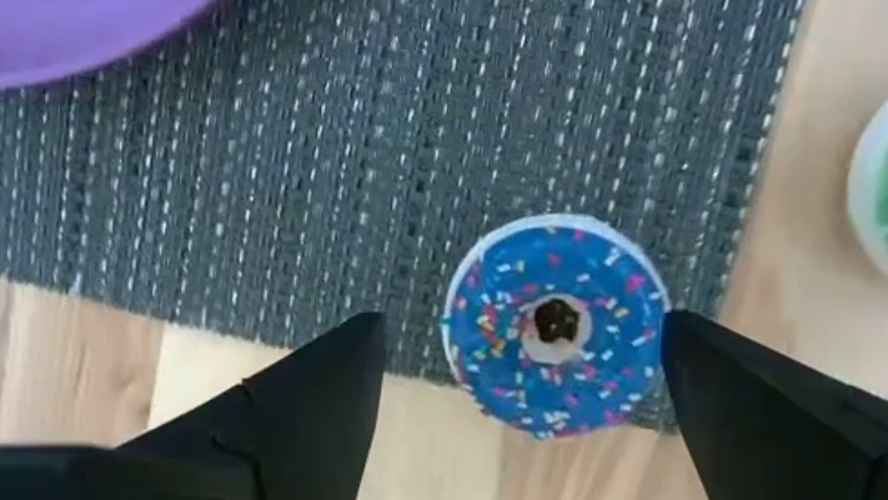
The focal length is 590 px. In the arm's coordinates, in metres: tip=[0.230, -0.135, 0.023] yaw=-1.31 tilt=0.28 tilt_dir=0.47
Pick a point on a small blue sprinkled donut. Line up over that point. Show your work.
Small blue sprinkled donut: pixel (556, 322)
Spot straight below the gripper: (528, 336)
Offset right in the image ≈ 0.006 m
Offset up in the image ≈ 0.003 m
Image right, in the arm's axes = (cos(yaw), sin(yaw)) = (cos(-1.31), sin(-1.31)) = (0.258, -0.966)
Image up, in the arm's axes = (-sin(yaw), cos(yaw)) = (0.966, 0.258)
Move = offset right × image right + offset up × image up = 0.006 × (0.258, -0.966) + 0.003 × (0.966, 0.258) = (0.004, -0.005) m
Goal = tip + move = (0.230, -0.135) + (0.004, -0.005) = (0.234, -0.140) m
Distance to move = √(0.004² + (-0.005)²) = 0.006 m
Lined up to begin with (within 0.02 m)? 0.006 < 0.02, so yes
